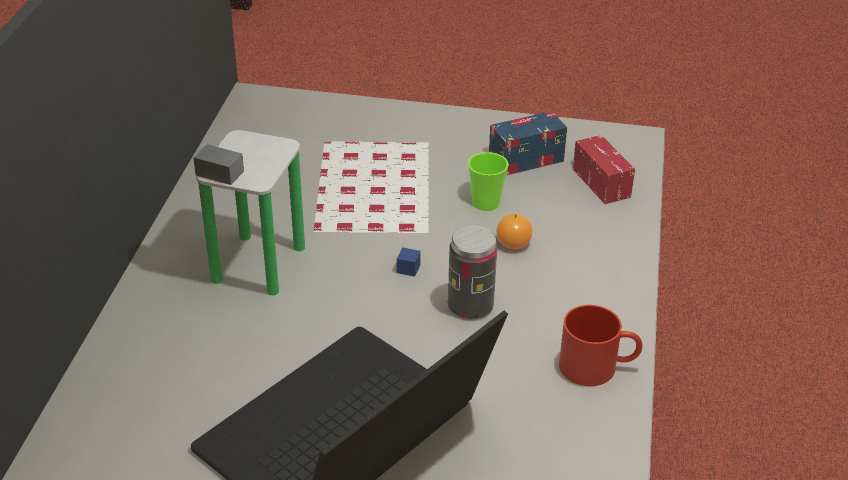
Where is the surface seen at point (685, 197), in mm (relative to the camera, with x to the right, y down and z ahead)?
(726, -118, 3327)

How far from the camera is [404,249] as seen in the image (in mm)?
2102

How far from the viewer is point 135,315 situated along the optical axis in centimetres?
201.0

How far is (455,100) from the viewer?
146.08 inches

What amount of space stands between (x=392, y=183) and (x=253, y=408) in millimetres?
639

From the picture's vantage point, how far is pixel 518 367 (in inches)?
75.71

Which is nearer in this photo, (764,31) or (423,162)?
(423,162)

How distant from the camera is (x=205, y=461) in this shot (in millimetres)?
1756

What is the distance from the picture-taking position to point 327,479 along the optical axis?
61.36 inches

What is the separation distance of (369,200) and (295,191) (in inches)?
9.30

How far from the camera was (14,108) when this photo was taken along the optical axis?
163.4cm

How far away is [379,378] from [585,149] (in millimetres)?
682

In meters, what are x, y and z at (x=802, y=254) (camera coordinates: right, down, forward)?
(0.990, 0.038, 3.135)

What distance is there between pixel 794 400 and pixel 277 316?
1319 mm

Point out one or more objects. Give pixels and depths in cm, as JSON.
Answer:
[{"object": "box", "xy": [529, 141], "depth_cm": 231.0}, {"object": "laptop", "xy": [340, 400], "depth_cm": 184.4}]

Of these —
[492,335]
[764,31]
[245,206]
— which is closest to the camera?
[492,335]

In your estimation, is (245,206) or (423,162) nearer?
(245,206)

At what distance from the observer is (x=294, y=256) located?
7.010ft
